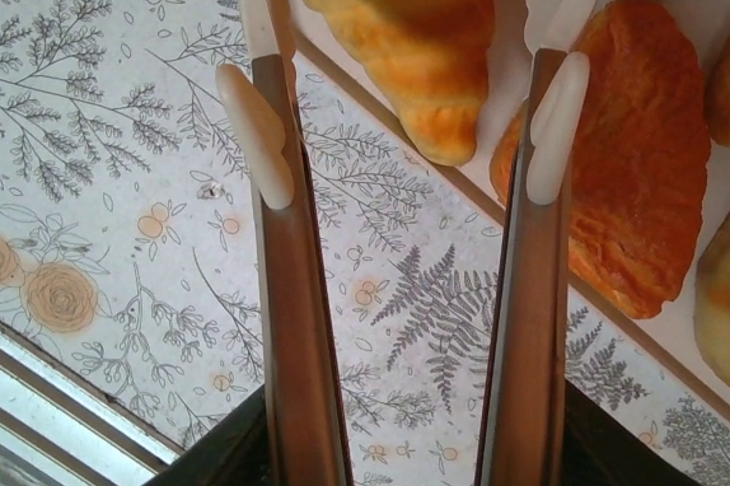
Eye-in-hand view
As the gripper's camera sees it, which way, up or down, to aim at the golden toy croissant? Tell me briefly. Up, in the image.
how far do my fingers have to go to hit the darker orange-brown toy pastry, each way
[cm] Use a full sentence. The move is 9.4 cm to the right, 0.5 cm up and 12.3 cm forward.
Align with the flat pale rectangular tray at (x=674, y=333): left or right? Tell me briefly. Right.
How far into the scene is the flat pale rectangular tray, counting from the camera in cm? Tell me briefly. Maybe 26.4 cm.
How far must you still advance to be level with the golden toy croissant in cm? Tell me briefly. 13.7 cm or so.
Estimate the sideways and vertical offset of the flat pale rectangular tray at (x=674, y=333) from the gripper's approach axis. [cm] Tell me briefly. Shift 14.3 cm to the right and 9.6 cm down.
